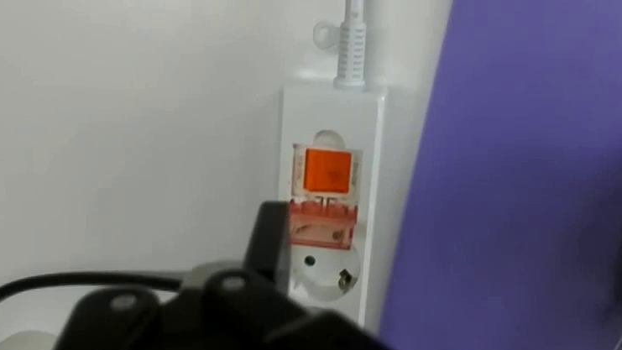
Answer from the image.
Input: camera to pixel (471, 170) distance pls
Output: About 316 millimeters.
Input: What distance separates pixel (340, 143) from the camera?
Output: About 281 millimeters.
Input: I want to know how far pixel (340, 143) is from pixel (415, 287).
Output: About 107 millimeters.
